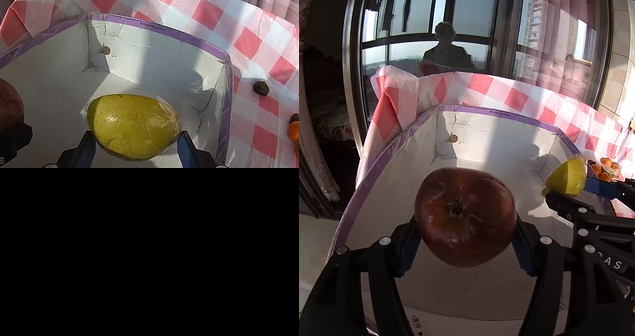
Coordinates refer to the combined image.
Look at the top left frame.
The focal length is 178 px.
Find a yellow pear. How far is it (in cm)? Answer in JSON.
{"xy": [131, 125], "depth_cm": 9.4}
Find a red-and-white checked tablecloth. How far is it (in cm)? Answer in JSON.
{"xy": [264, 61], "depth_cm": 32.1}
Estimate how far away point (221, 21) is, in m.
0.333
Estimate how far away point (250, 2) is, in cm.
49.0
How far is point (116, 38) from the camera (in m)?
0.296
